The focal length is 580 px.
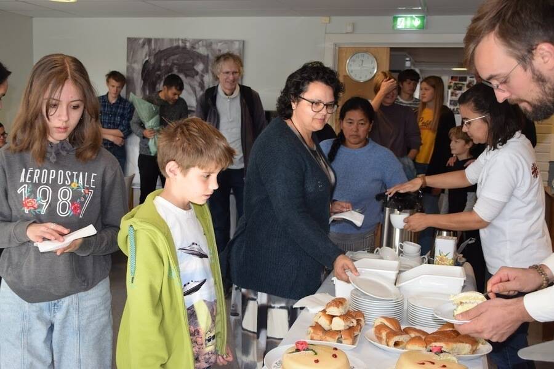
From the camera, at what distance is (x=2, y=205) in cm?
185

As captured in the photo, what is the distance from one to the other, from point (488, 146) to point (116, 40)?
5478 mm

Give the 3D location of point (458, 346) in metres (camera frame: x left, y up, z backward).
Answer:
(-0.51, -0.45, -1.62)

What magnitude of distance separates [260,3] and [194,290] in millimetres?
4406

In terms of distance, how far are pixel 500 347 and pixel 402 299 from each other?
0.77 meters

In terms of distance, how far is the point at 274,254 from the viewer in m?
2.24

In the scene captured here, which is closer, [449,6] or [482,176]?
[482,176]

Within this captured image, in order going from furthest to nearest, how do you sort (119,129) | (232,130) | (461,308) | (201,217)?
(119,129) > (232,130) > (201,217) > (461,308)

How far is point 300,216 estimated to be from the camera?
82.7 inches

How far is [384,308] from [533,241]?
893 millimetres

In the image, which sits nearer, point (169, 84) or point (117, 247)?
point (117, 247)

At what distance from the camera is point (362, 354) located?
1.65 metres

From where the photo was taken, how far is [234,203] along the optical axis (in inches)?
238

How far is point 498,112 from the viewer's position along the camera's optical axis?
95.7 inches

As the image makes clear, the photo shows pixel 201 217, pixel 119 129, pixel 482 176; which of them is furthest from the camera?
pixel 119 129

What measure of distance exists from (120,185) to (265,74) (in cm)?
470

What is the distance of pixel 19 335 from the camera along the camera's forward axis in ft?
5.99

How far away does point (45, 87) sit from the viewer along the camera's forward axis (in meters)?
1.83

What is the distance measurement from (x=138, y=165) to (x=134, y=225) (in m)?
4.87

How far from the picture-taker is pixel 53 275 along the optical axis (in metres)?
1.84

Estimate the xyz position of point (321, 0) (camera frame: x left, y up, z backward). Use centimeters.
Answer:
(-42, 172, -539)

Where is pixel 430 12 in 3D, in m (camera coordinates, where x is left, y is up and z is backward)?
(-1.57, 1.76, -5.91)

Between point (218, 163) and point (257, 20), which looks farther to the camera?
point (257, 20)
